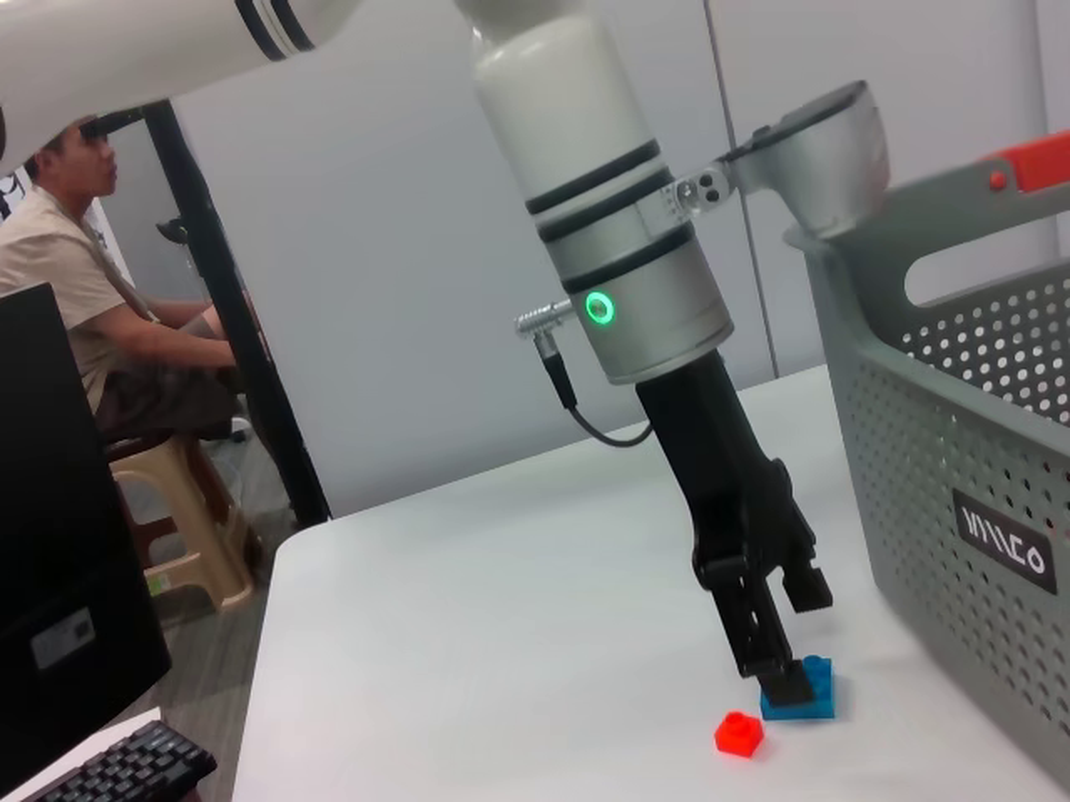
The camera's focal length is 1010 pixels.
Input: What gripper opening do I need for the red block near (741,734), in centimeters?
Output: 1.8
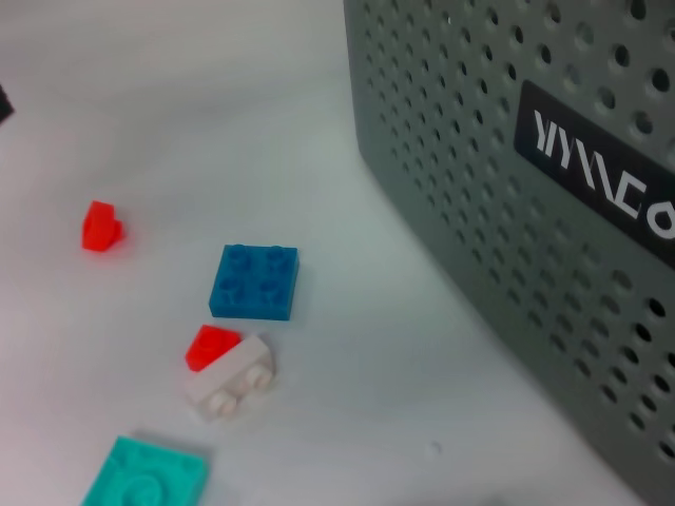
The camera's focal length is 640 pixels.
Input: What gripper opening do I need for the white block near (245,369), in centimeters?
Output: 1.7
